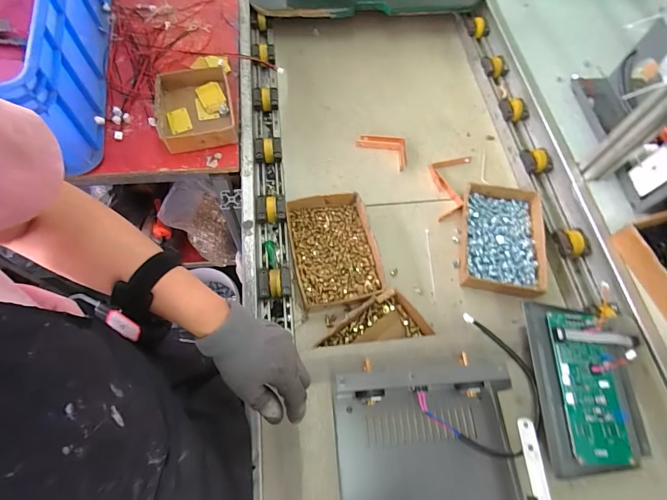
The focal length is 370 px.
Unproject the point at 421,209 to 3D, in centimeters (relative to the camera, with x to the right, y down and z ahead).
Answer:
(18.6, -8.5, 77.1)

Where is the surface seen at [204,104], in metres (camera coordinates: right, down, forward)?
(-0.266, -0.300, 0.754)

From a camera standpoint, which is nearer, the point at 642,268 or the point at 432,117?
the point at 642,268

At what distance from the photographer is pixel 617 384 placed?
0.528 meters

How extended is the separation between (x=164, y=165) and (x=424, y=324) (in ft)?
1.855

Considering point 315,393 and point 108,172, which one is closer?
point 315,393

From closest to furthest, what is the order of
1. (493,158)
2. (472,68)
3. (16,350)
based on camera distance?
(16,350) < (493,158) < (472,68)

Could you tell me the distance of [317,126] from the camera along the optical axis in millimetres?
876

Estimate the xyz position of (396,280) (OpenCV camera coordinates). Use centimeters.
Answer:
(12.0, 5.7, 69.6)

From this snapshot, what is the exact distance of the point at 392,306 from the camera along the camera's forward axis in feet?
2.093

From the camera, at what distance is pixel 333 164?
0.817 meters

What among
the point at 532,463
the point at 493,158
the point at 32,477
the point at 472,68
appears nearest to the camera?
the point at 32,477

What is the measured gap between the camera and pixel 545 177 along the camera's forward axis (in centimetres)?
77.7

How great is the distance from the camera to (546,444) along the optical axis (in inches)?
19.66

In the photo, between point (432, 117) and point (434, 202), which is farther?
point (432, 117)

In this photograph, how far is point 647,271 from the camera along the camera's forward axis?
0.600 meters

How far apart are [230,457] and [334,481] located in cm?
16.6

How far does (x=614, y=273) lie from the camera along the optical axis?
670 millimetres

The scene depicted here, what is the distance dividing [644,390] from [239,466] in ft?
1.932

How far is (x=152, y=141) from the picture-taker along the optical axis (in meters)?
0.725

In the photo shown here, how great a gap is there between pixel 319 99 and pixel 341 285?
50.3 cm

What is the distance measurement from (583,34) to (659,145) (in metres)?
0.534

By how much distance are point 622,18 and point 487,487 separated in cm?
119.2
